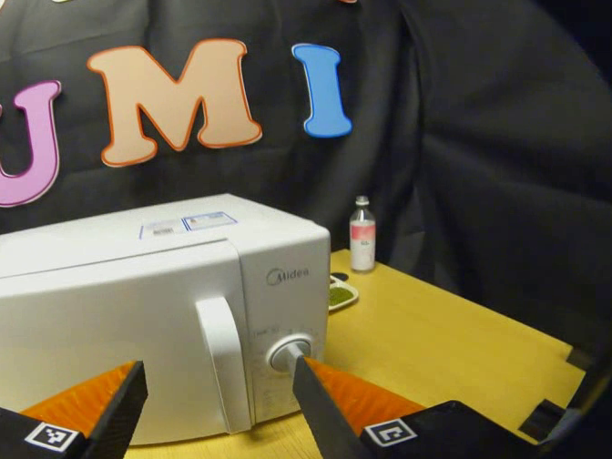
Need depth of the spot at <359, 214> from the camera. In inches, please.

24.4 inches

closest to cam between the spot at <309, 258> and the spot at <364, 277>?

the spot at <309, 258>

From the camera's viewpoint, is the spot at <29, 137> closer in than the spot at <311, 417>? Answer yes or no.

no

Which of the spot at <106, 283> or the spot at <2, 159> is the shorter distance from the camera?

the spot at <106, 283>

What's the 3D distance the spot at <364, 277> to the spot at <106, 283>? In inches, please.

22.1 inches

